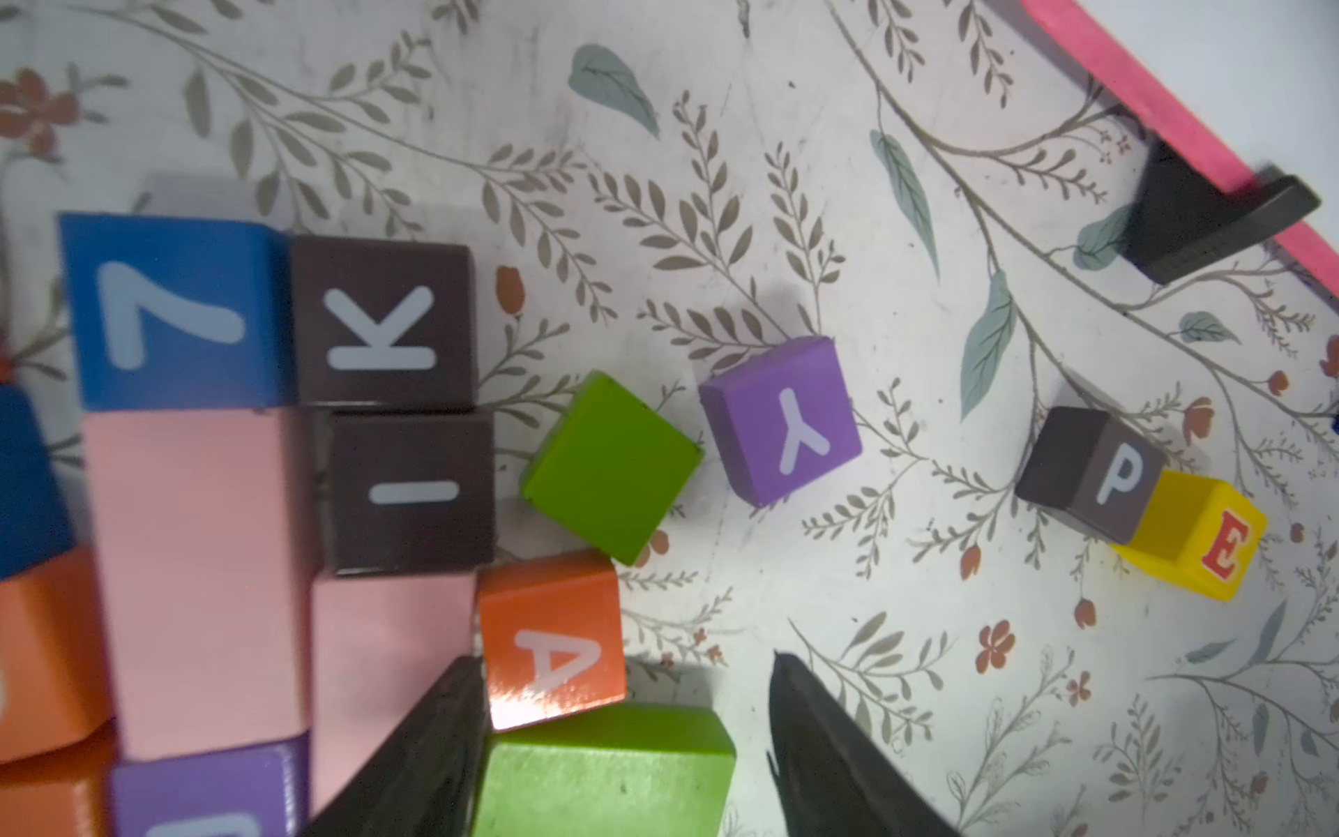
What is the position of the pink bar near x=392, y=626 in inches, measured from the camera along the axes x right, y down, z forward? -1.9, 1.6, 3.7
